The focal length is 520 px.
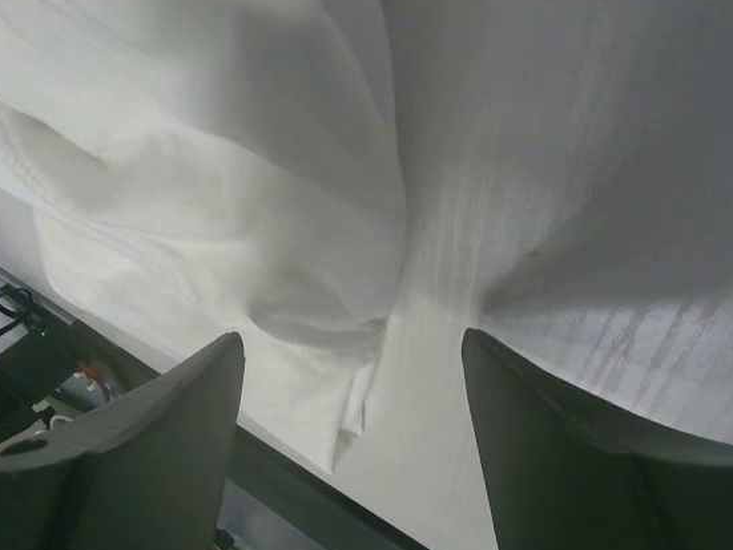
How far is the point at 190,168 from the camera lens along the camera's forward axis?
141 millimetres

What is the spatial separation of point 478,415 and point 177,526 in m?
0.073

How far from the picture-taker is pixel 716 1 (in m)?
0.078

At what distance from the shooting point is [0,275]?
563 millimetres

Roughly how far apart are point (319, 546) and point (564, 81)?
1.561 feet

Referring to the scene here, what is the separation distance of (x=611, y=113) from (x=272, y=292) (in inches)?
3.95

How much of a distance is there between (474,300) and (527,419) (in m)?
0.054

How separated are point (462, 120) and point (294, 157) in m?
0.042

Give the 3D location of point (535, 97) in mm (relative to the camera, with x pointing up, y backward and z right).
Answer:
(34, -102, 33)

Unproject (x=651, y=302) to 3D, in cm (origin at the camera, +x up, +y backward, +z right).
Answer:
(-0.6, -11.4, 6.2)

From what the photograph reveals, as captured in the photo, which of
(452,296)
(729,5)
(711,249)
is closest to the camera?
(729,5)

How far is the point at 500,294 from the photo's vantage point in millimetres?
139

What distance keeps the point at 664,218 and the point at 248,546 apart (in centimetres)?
86.6

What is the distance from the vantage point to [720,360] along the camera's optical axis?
0.113m

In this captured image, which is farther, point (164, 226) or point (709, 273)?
point (164, 226)

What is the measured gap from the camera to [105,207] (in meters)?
0.160

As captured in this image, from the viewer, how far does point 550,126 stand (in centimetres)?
10.4

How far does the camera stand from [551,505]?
8.5 cm

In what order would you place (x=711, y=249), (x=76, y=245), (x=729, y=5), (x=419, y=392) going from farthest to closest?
(x=76, y=245) → (x=419, y=392) → (x=711, y=249) → (x=729, y=5)

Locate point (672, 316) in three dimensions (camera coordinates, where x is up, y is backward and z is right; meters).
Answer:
(-0.009, -0.114, 0.067)

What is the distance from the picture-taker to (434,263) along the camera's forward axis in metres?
0.147

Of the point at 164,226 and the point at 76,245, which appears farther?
the point at 76,245

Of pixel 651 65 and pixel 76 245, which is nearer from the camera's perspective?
pixel 651 65
